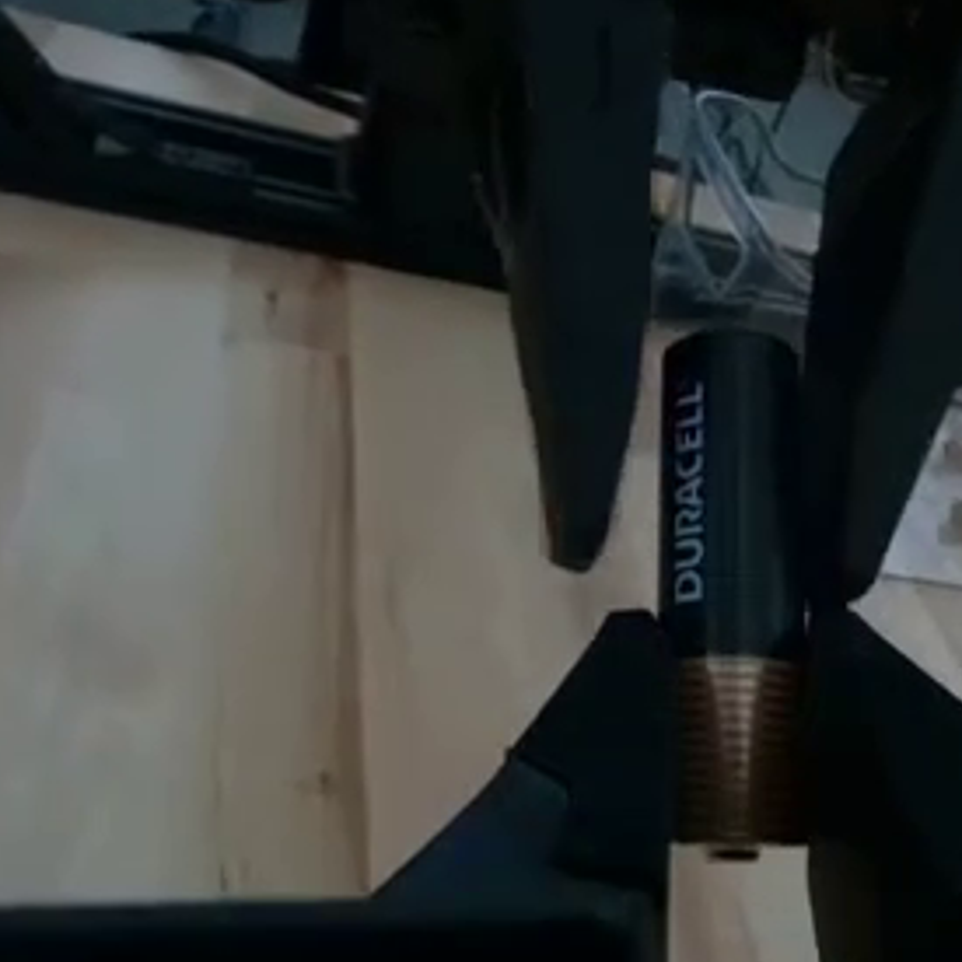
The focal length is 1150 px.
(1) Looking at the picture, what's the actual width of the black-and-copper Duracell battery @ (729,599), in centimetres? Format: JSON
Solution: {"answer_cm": 1.3}
